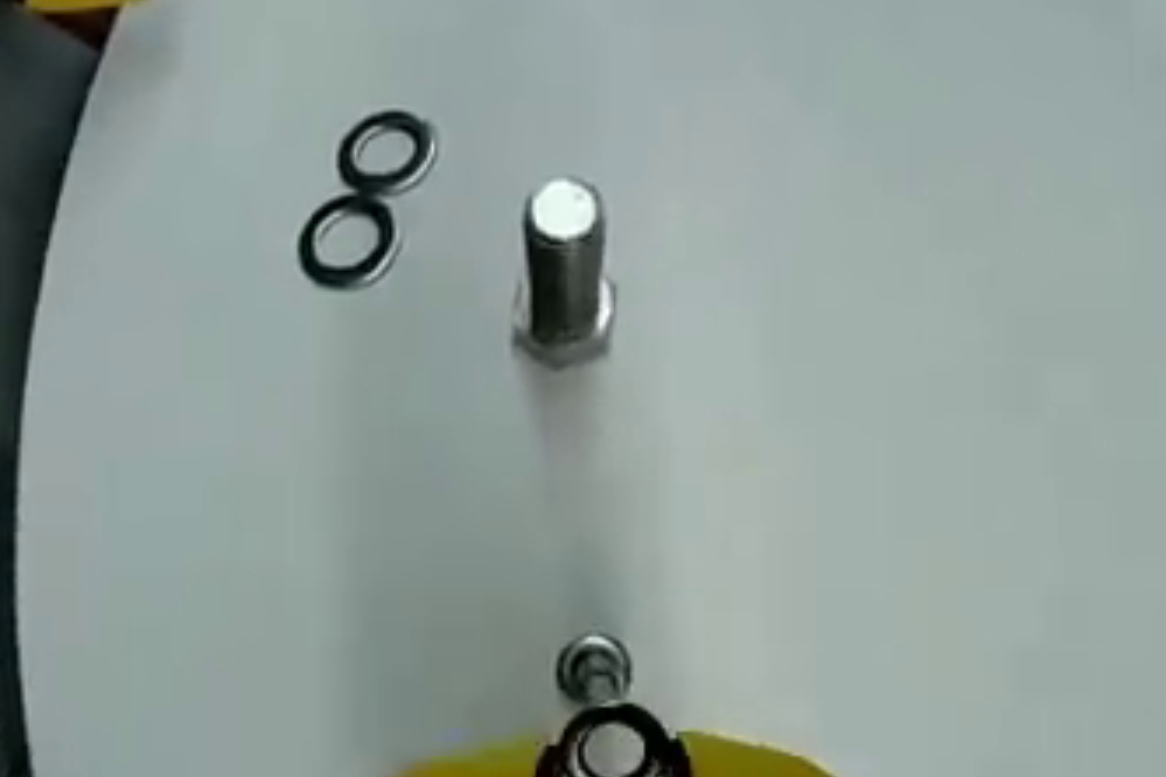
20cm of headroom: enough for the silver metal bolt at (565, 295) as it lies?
Yes.

